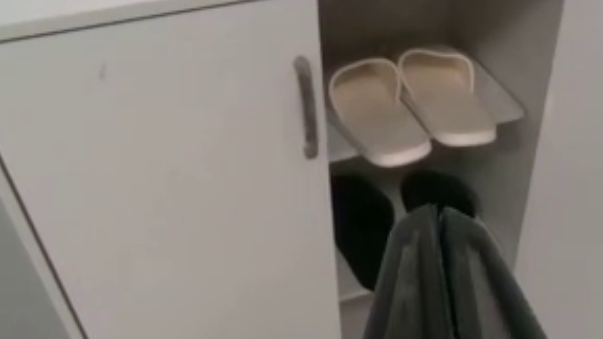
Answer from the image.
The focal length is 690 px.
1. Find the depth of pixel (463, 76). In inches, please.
28.2 inches, roughly.
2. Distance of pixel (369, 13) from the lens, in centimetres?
Somewhere near 79.1 centimetres.
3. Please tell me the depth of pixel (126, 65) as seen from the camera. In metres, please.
Somewhere near 0.486 metres.
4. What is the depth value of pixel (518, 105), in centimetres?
That's 69.0 centimetres.
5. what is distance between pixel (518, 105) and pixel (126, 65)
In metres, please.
It's about 0.396 metres.
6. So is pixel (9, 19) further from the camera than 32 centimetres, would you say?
yep
